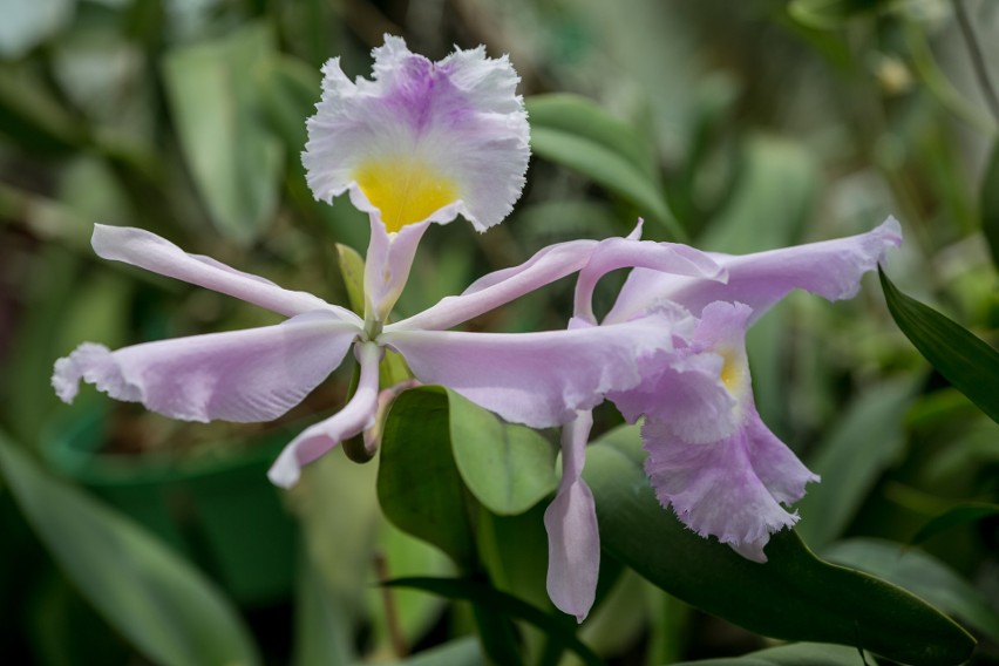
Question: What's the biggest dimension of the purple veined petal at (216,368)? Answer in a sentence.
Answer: The estimated length of the purple veined petal at (216,368) is 6.5 cm.

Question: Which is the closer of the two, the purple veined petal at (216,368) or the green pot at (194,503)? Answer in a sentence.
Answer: Of the purple veined petal at (216,368) and the green pot at (194,503), the camera is closer to the purple veined petal.

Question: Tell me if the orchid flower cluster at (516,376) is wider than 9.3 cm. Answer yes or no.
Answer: yes

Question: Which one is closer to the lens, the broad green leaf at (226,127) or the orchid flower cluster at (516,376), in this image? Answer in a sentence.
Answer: Between the orchid flower cluster at (516,376) and the broad green leaf at (226,127), the nearer to the camera turns out to be the orchid flower cluster.

